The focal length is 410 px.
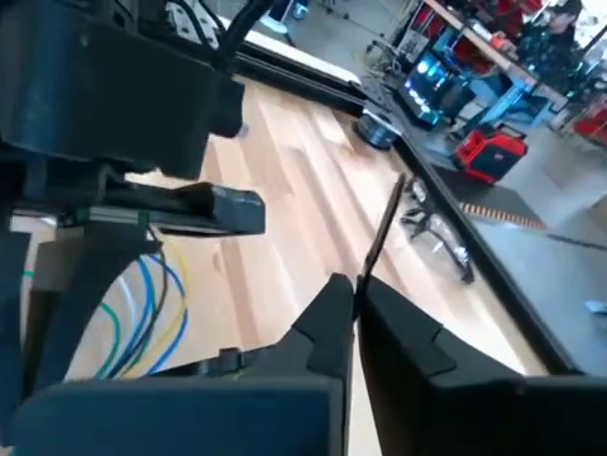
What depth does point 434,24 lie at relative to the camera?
11.001 ft

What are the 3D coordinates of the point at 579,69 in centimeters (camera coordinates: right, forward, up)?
(207.4, 296.7, 119.0)

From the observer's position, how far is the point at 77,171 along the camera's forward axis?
0.136m

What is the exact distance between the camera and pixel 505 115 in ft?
10.341

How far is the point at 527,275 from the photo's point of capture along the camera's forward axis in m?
2.482

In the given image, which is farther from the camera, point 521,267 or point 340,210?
point 521,267

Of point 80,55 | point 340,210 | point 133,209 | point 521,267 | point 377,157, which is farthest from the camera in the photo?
point 521,267

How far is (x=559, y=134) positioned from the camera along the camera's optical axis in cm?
430.4

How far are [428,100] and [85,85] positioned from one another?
353.1cm

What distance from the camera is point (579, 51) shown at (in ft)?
9.699

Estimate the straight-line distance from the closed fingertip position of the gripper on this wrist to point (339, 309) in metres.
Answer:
0.028

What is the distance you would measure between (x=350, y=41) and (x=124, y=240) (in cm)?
405.8

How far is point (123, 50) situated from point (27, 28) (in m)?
0.020

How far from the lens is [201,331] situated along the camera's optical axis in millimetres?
243

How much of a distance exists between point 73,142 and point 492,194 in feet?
11.234

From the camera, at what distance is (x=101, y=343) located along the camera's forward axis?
0.688 feet

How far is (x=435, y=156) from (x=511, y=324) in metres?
2.867

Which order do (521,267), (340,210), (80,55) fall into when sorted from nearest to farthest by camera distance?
(80,55) → (340,210) → (521,267)

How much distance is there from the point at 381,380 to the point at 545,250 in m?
3.329

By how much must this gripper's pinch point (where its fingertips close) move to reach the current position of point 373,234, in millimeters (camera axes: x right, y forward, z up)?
(58, 302, 11)

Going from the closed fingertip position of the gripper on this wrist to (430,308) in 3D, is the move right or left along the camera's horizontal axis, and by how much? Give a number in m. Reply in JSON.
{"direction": "right", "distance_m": 0.103}

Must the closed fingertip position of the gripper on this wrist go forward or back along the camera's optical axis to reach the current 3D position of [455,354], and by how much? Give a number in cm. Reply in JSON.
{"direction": "back", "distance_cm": 4.4}

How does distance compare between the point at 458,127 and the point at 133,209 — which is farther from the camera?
the point at 458,127

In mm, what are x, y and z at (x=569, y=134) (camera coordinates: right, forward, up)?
(2729, 4067, 952)

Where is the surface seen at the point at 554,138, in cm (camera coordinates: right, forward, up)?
(282.0, 446.4, 100.1)

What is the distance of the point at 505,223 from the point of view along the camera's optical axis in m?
2.892

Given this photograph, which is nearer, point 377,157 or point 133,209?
point 133,209
